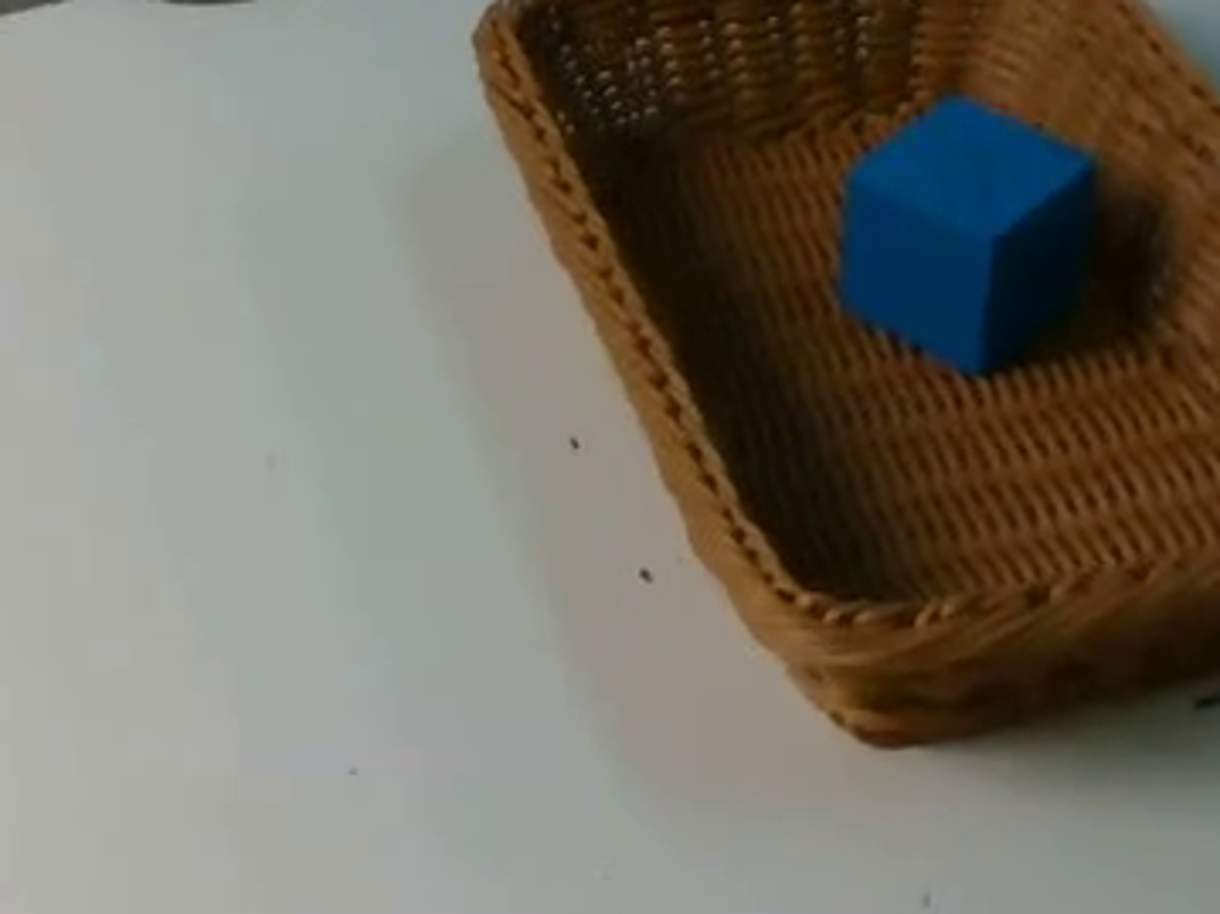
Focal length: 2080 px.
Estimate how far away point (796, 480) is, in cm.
55.9
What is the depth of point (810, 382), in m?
0.586
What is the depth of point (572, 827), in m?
0.495
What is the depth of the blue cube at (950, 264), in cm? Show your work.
True span: about 6.5 cm
Edges: (914, 344), (1014, 125)
Span in pixels = sqrt((1014 - 914)^2 + (344 - 125)^2) = 241 px
Distance = focal length * true span / span in pixels = 2080 * 6.5 / 241 = 56.1 cm
